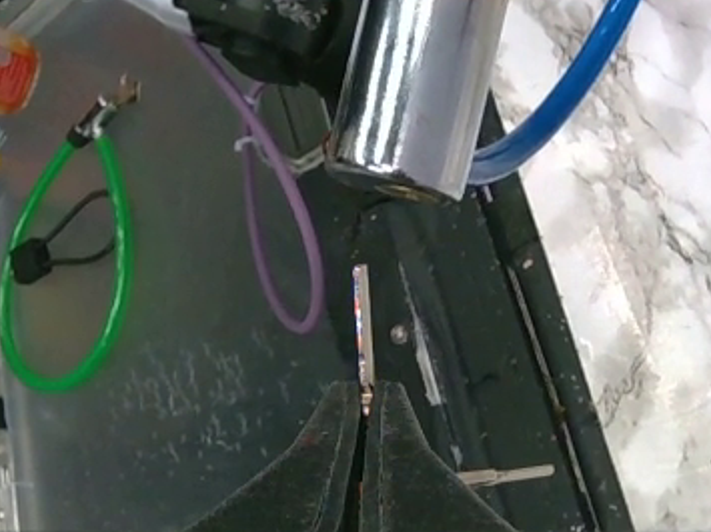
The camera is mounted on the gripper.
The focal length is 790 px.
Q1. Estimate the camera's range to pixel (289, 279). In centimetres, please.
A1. 54.2 centimetres.

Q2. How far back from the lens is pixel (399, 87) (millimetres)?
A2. 125 millimetres.

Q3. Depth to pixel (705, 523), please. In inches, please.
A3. 14.2 inches.

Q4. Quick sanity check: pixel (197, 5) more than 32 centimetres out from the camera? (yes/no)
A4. Yes.

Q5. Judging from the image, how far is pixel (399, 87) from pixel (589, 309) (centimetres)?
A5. 31.6 centimetres.

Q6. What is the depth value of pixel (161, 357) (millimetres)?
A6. 613 millimetres.

